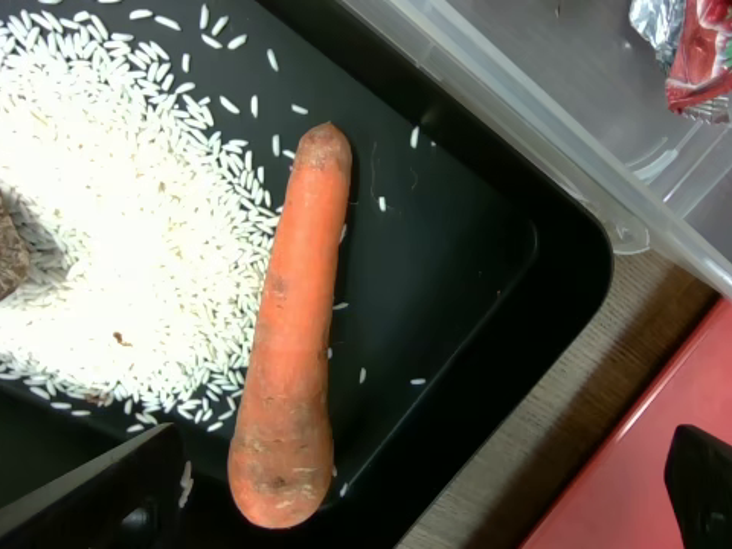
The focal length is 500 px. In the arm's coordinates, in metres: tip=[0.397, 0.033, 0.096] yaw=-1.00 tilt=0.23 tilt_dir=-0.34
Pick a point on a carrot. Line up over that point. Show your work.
Carrot: pixel (279, 465)
Where the gripper would land: (381, 280)
Error right in the image ≈ -0.040 m
Error up in the image ≈ -0.054 m
Image right, in the arm's axes = (cos(yaw), sin(yaw)) = (cos(-1.00), sin(-1.00)) = (0.540, -0.841)
Image up, in the arm's axes = (-sin(yaw), cos(yaw)) = (0.841, 0.540)
Move = error right × image right + error up × image up = -0.040 × (0.540, -0.841) + (-0.054) × (0.841, 0.540) = (-0.067, 0.004) m
New position = tip + move = (0.397, 0.033) + (-0.067, 0.004) = (0.330, 0.037) m
Distance to move = √((-0.067)² + 0.004²) = 0.067 m
Lined up before the move (within 0.02 m)? 0.067 ≥ 0.02, so no
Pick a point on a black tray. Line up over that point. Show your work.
Black tray: pixel (476, 269)
Where the gripper would land: (381, 280)
Error right in the image ≈ 0.037 m
Error up in the image ≈ 0.002 m
Image right, in the arm's axes = (cos(yaw), sin(yaw)) = (cos(-1.00), sin(-1.00)) = (0.540, -0.841)
Image up, in the arm's axes = (-sin(yaw), cos(yaw)) = (0.841, 0.540)
Move = error right × image right + error up × image up = 0.037 × (0.540, -0.841) + 0.002 × (0.841, 0.540) = (0.022, -0.030) m
New position = tip + move = (0.397, 0.033) + (0.022, -0.030) = (0.419, 0.003) m
Distance to move = √(0.022² + (-0.030)²) = 0.037 m
Lined up before the move (within 0.02 m)? 0.037 ≥ 0.02, so no
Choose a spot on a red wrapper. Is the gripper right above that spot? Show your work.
Red wrapper: pixel (723, 51)
Where the gripper would land: (381, 280)
Error right in the image ≈ 0.108 m
Error up in the image ≈ 0.081 m
Image right, in the arm's axes = (cos(yaw), sin(yaw)) = (cos(-1.00), sin(-1.00)) = (0.540, -0.841)
Image up, in the arm's axes = (-sin(yaw), cos(yaw)) = (0.841, 0.540)
Move = error right × image right + error up × image up = 0.108 × (0.540, -0.841) + 0.081 × (0.841, 0.540) = (0.126, -0.047) m
New position = tip + move = (0.397, 0.033) + (0.126, -0.047) = (0.523, -0.014) m
Distance to move = √(0.126² + (-0.047)²) = 0.134 m
Lined up (within 0.02 m)? 0.134 ≥ 0.02, so no
